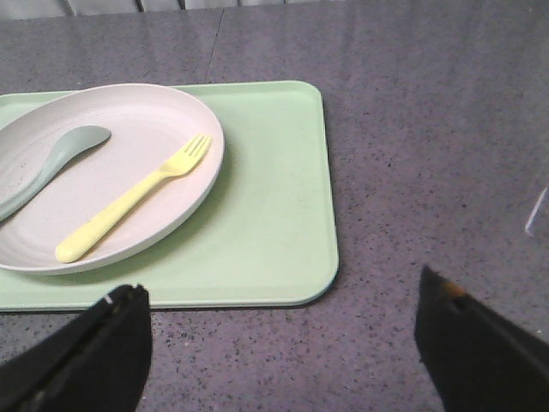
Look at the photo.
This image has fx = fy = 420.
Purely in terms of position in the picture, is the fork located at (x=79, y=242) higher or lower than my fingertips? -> Higher.
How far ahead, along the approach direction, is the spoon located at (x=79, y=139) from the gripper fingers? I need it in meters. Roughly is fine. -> 0.29 meters.
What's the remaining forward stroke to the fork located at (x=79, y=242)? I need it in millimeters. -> 190 millimeters.
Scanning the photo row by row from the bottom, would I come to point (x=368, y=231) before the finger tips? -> No.
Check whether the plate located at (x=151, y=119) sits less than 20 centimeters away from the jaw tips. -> No.
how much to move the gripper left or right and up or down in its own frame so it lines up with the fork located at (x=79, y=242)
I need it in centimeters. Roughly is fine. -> Left: 15 centimeters, then down: 7 centimeters.
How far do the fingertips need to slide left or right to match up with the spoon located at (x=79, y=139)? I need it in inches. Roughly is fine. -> Left: 7 inches.
